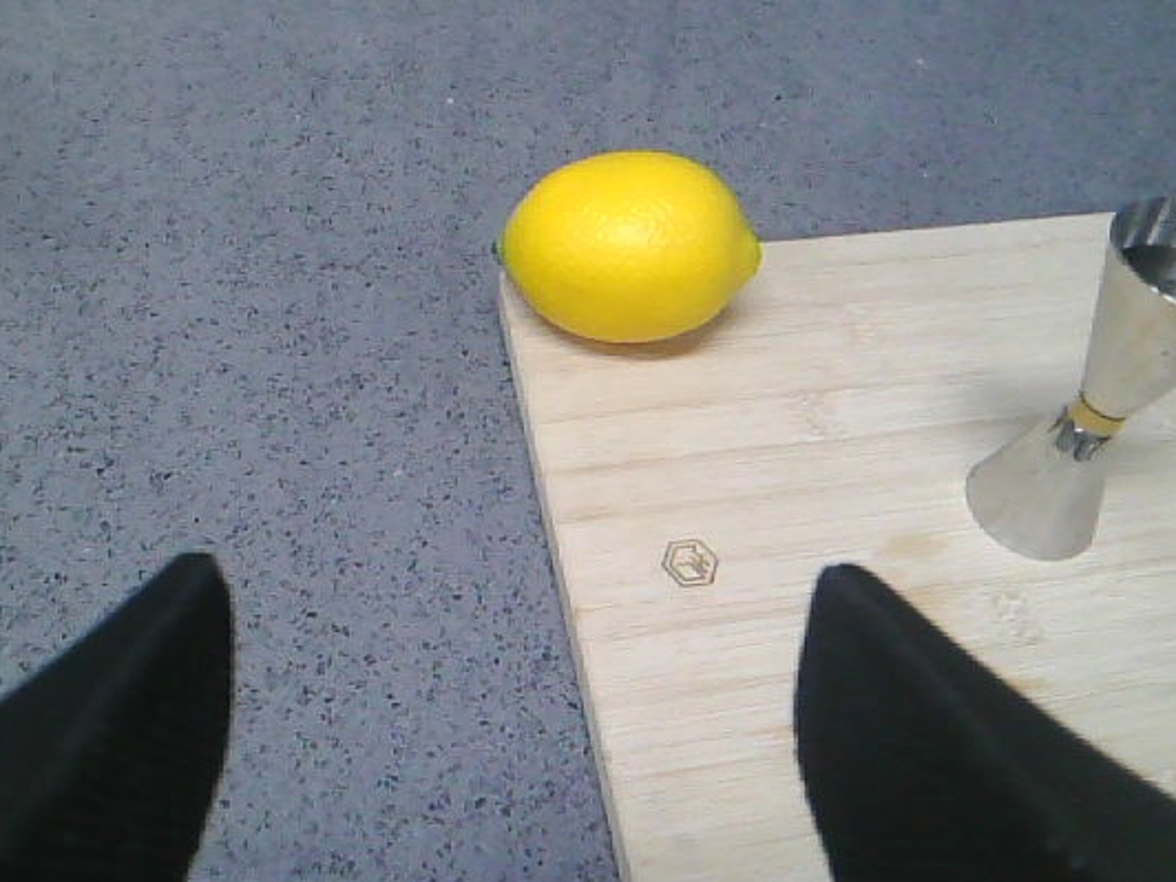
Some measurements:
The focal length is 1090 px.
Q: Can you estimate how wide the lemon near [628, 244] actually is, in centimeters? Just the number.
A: 8.0
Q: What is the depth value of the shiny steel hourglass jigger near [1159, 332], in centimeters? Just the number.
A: 27.7
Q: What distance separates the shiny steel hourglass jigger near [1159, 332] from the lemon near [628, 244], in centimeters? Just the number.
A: 15.2
